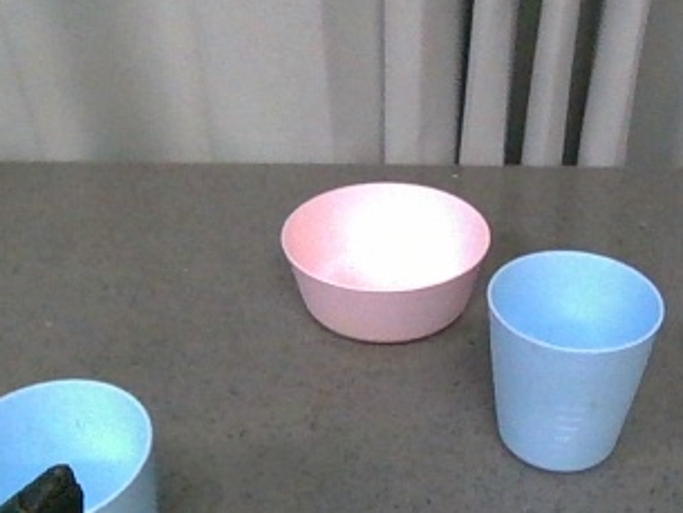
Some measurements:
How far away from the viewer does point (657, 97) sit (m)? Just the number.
0.669
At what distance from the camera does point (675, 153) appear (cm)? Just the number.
70.0
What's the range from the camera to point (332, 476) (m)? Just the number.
0.418
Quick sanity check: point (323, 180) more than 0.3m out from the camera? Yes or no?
yes
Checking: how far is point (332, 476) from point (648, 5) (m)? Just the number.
0.394
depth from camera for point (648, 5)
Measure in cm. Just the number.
60.4
